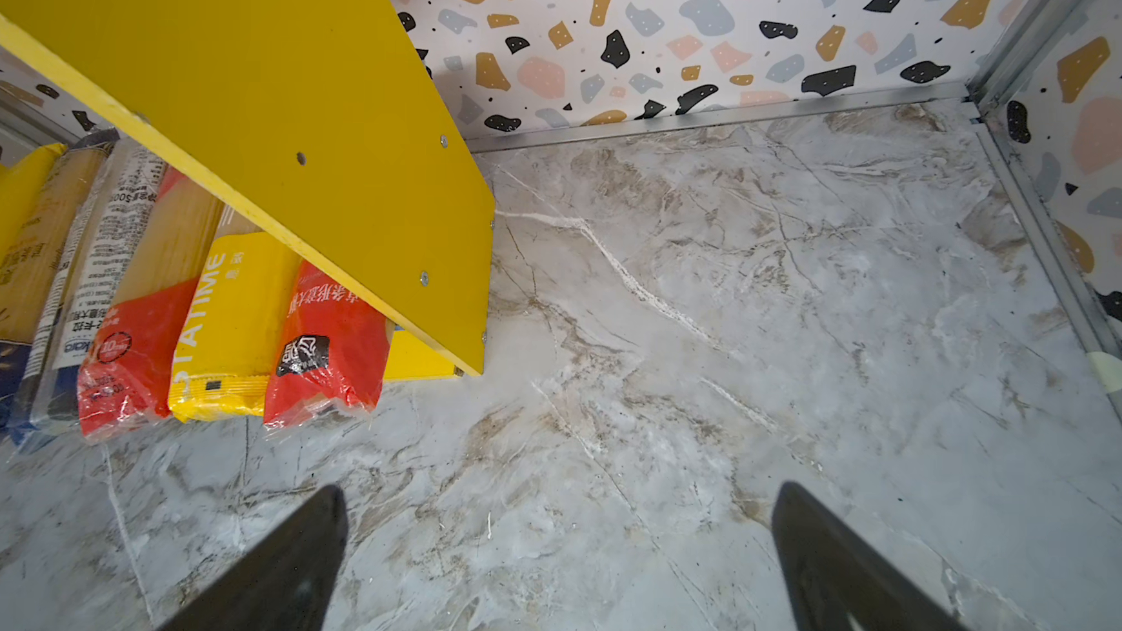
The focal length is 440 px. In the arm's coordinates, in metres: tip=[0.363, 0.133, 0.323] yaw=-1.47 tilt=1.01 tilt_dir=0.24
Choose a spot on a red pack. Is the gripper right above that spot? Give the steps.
Red pack: at (335, 333)
Where the gripper would land: (637, 523)
Error right in the picture ≈ -0.166 m
Error up in the picture ≈ 0.095 m
Picture right, in the arm's axes = (cos(yaw), sin(yaw)) = (cos(-1.47), sin(-1.47)) = (0.101, -0.995)
Picture up, in the arm's axes = (-sin(yaw), cos(yaw)) = (0.995, 0.101)
Move = error right · picture right + error up · picture up = -0.166 · (0.101, -0.995) + 0.095 · (0.995, 0.101) = (0.078, 0.175) m
New position = tip + move = (0.363, 0.133) + (0.078, 0.175) = (0.441, 0.308) m
Length of the move = √(0.078² + 0.175²) = 0.192 m
Lined up (within 0.02 m)? 0.192 ≥ 0.02, so no
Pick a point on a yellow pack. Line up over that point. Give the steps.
Yellow pack: at (232, 328)
Where the gripper would land: (637, 523)
Error right in the picture ≈ -0.256 m
Error up in the picture ≈ 0.109 m
Picture right, in the arm's axes = (cos(yaw), sin(yaw)) = (cos(-1.47), sin(-1.47)) = (0.101, -0.995)
Picture up, in the arm's axes = (-sin(yaw), cos(yaw)) = (0.995, 0.101)
Move = error right · picture right + error up · picture up = -0.256 · (0.101, -0.995) + 0.109 · (0.995, 0.101) = (0.083, 0.266) m
New position = tip + move = (0.363, 0.133) + (0.083, 0.266) = (0.446, 0.399) m
Length of the move = √(0.083² + 0.266²) = 0.279 m
Lined up before the move (within 0.02 m)? 0.279 ≥ 0.02, so no
